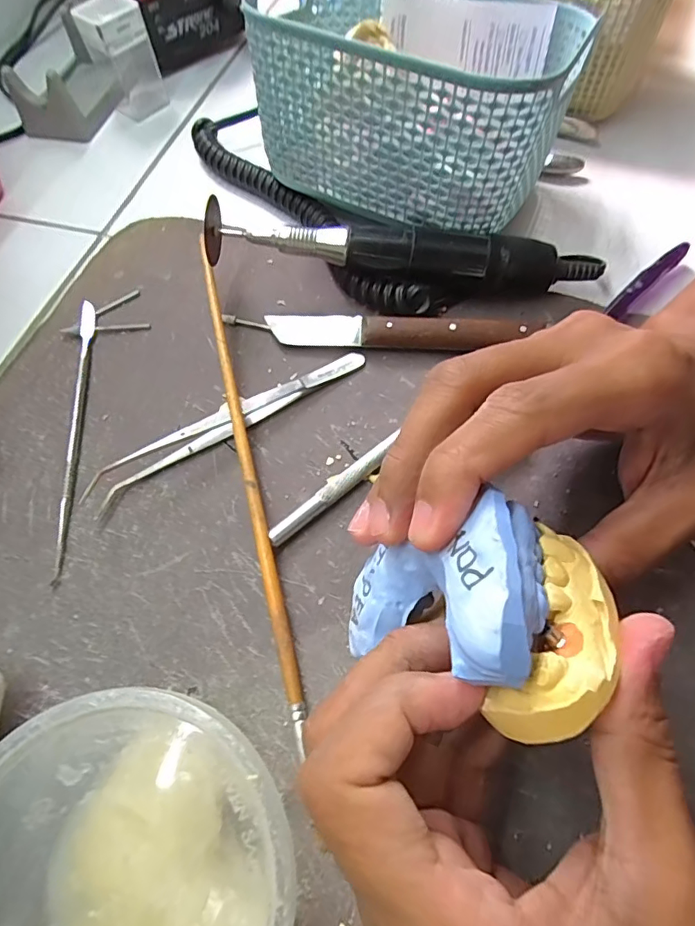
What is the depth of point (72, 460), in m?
0.257
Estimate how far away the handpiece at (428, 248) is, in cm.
27.5
